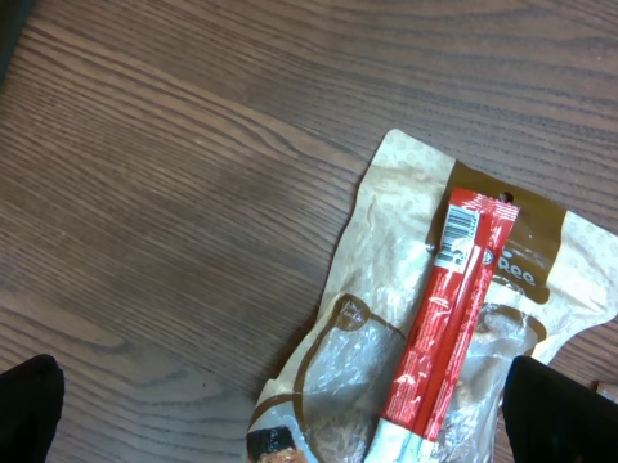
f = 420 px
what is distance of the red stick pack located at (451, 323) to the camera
21.4 centimetres.
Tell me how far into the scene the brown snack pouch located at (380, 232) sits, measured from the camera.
23.6 centimetres.
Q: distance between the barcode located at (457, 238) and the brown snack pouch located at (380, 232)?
4.0 centimetres.
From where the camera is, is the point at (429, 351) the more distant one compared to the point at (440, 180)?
No.
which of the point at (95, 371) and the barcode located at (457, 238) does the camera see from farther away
The point at (95, 371).
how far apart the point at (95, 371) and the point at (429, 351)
19.9 centimetres.
